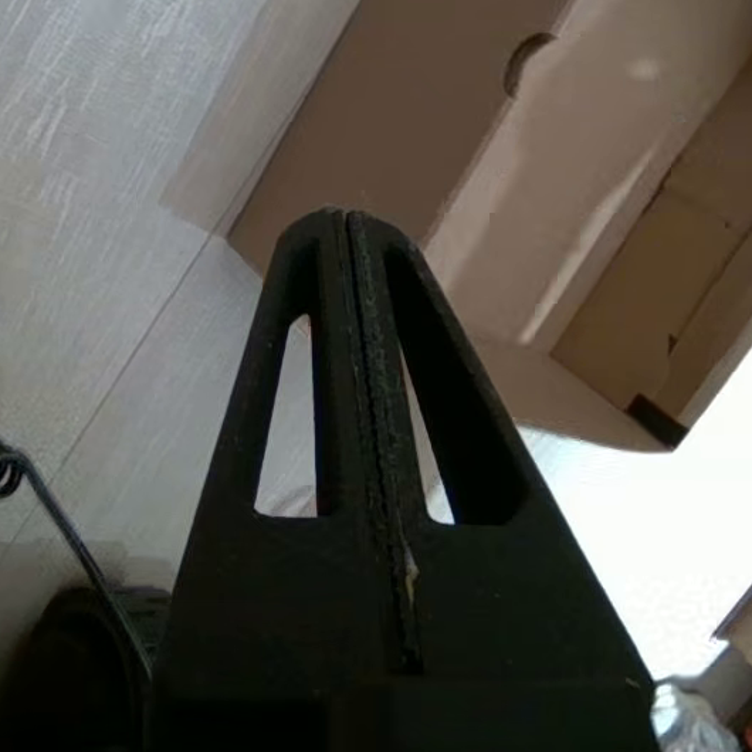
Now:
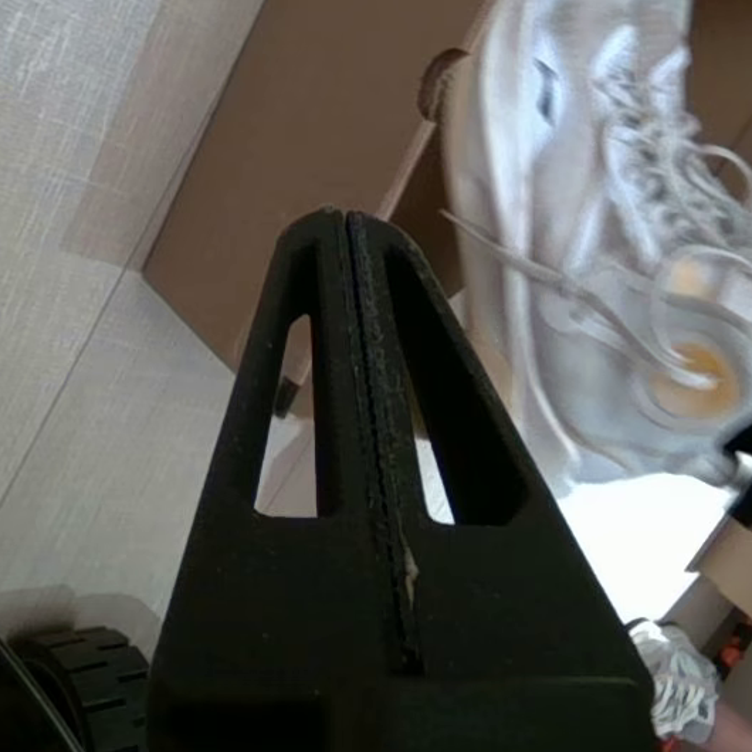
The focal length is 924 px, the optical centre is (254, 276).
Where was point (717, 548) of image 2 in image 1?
[748, 612]
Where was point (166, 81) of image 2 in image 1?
[267, 60]
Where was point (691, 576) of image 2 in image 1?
[719, 645]
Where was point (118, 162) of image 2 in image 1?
[216, 131]
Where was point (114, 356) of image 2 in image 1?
[190, 319]
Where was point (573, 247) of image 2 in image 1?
moved
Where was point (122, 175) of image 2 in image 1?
[219, 143]
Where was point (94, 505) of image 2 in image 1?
[154, 466]
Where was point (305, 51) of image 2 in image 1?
[397, 42]
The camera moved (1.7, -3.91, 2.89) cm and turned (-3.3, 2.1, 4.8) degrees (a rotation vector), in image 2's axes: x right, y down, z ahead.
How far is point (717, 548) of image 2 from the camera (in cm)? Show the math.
Same point in image 1: (748, 612)
Lens distortion: too large to triangulate
Depth ≈ 108.1 cm
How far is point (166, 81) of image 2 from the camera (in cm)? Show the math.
Same point in image 1: (267, 60)
Lens distortion: small
Without the rotation = (267, 60) rotated by (3.3, -2.1, -4.8) degrees = (212, 4)
Disparity in y = 4 - 81 = -77 px
Pixels from centre = 4 - 276 = -272 px
Depth = (focal length × move down - pixels from centre × move ahead) / disparity = (924 × (-3.91) - (-272) × 2.89) / (-77) = (-3612.84 - (-786.08)) / (-77) = -2826.76 / (-77) = 36.7 cm
